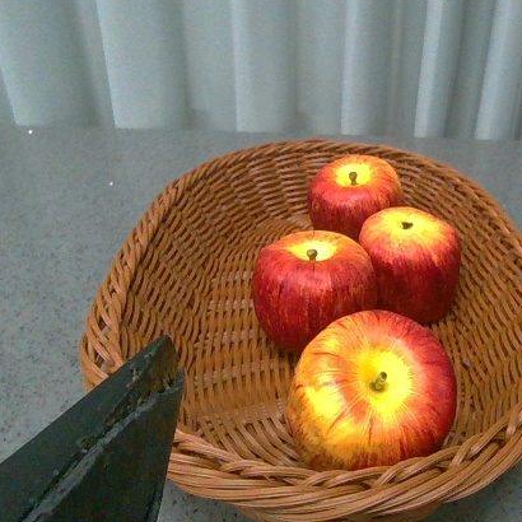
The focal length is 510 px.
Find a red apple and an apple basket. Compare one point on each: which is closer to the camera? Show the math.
Red apple: pixel (357, 185), depth: about 35.3 cm
Apple basket: pixel (176, 283), depth: about 31.8 cm
Comparison: 31.8 < 35.3
Answer: apple basket
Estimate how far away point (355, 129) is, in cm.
69.0
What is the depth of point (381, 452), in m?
0.185
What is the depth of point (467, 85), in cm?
68.1
